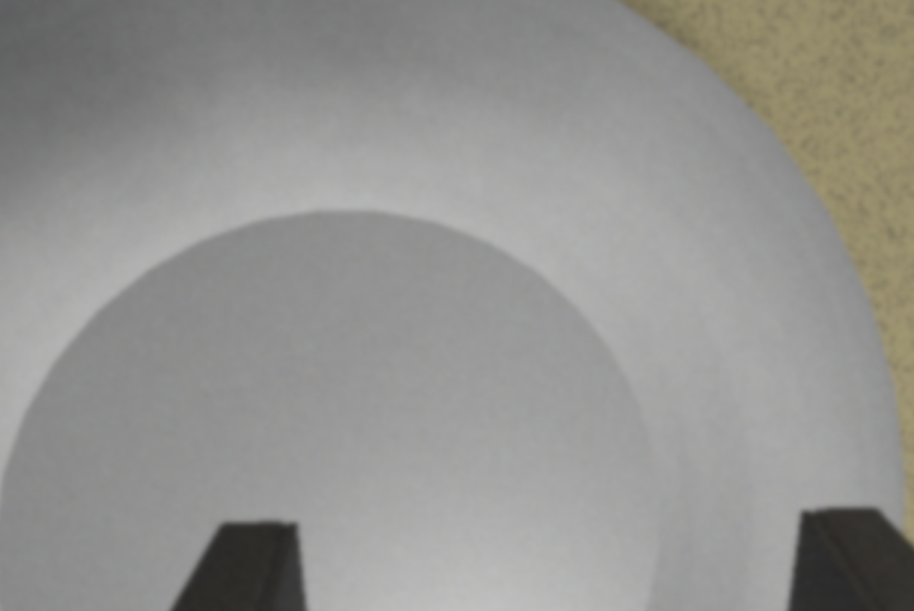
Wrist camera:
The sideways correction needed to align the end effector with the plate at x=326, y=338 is 4.0 centimeters to the left.
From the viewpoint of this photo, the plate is 19.7 centimeters away.
